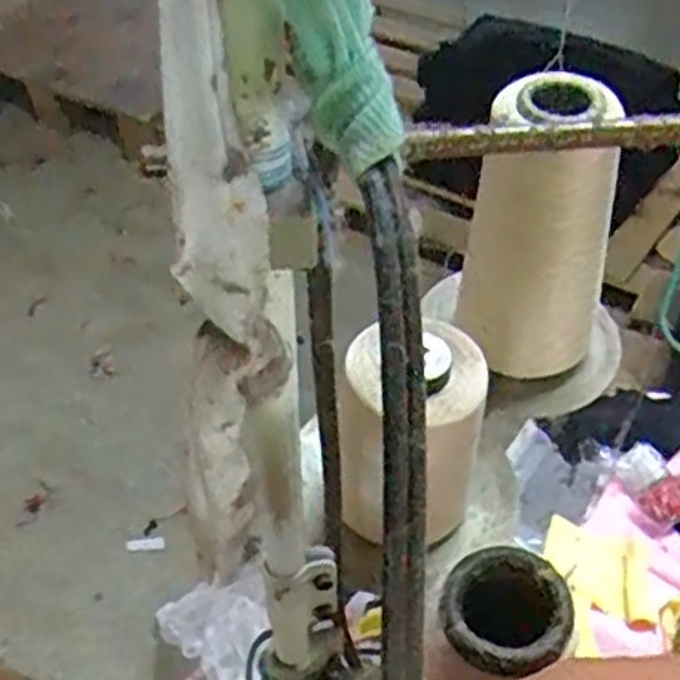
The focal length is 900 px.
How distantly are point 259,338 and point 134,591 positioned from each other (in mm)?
1461

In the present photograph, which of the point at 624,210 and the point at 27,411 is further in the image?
the point at 624,210

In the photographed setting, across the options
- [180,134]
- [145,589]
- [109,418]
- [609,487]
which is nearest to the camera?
[180,134]

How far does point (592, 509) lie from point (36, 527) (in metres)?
1.173

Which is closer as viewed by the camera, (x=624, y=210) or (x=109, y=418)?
(x=109, y=418)

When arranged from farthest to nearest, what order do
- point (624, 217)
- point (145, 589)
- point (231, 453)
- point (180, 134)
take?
point (624, 217)
point (145, 589)
point (231, 453)
point (180, 134)

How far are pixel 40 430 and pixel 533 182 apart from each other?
154.9 cm

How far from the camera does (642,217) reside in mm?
2038

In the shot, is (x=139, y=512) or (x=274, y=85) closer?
(x=274, y=85)

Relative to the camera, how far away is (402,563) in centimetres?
16.1

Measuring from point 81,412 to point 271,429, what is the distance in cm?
162.3

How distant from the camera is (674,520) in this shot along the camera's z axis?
73.8 centimetres

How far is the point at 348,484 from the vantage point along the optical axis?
0.414 m

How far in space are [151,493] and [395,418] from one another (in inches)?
62.86

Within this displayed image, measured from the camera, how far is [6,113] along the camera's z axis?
2281 mm

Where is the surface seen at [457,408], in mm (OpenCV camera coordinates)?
(51, 30, 391)

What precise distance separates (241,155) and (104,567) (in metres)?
1.522

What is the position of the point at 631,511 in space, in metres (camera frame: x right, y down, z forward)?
(0.249, 0.146, 0.770)

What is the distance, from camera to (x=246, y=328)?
0.234 metres

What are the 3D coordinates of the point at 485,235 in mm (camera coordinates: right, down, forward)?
(79, -56, 486)

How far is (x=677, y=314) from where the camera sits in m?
1.083

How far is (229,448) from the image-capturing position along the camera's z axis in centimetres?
24.9

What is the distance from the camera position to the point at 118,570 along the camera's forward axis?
160.1cm
